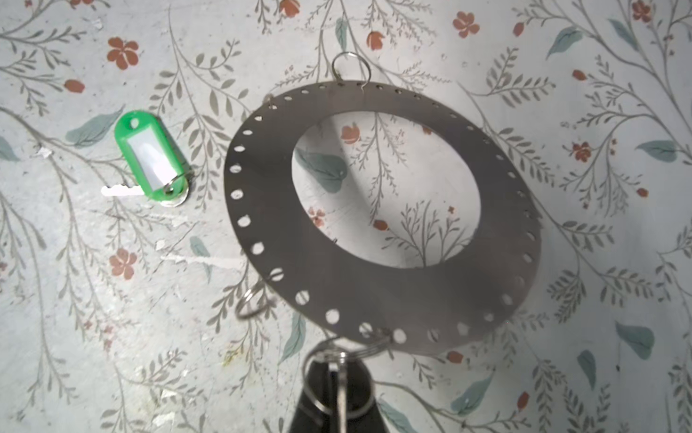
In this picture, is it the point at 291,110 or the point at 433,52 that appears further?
the point at 433,52

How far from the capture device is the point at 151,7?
0.539ft

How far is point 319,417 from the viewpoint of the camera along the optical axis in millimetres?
72

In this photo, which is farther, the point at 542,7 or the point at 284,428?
the point at 542,7

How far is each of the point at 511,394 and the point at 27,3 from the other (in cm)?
33.6

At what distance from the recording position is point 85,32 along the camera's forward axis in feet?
0.522

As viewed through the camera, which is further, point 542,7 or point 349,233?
point 542,7

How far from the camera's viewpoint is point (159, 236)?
6.52 inches

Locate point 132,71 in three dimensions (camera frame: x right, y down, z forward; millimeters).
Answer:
(-114, -73, 163)

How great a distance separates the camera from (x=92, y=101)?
16.0cm

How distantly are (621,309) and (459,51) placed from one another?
18.6 centimetres

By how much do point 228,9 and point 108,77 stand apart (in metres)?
0.073

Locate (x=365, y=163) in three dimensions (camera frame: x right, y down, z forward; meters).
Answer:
(0.011, -0.029, 0.184)

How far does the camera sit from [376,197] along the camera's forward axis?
0.607 ft

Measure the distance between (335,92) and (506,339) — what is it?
171 millimetres

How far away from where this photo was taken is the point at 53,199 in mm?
157

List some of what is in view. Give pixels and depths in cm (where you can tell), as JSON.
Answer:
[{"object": "green key tag", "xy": [152, 160], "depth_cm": 16.1}, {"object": "mat", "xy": [636, 263], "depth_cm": 21.4}, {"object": "keyring", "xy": [382, 224]}]

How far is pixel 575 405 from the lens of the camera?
0.205 metres
